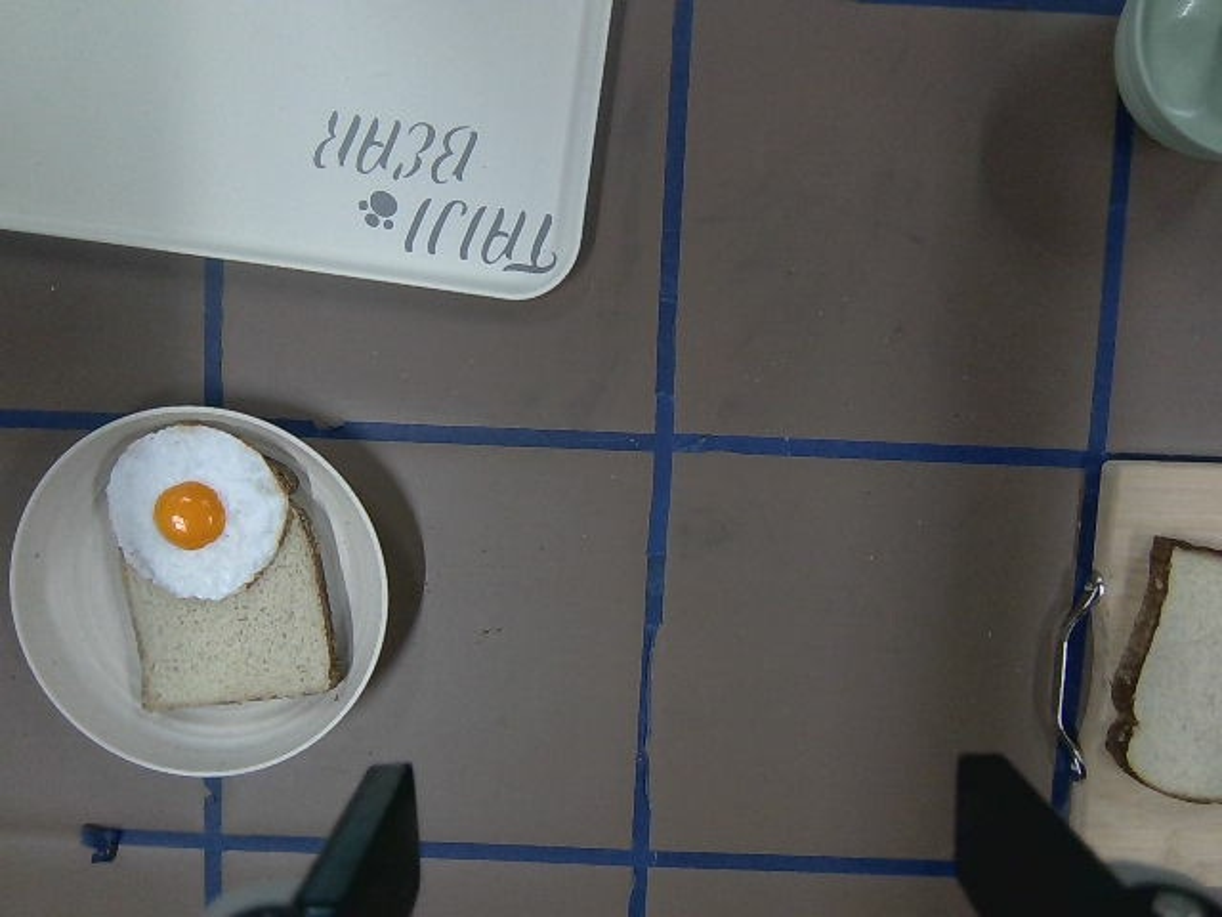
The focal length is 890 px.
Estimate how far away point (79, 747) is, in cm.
50.3
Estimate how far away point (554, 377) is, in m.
0.48
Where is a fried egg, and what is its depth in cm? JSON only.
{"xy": [197, 501], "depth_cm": 45.9}
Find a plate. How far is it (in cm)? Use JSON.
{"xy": [65, 581], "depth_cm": 48.2}
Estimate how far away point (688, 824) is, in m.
0.51
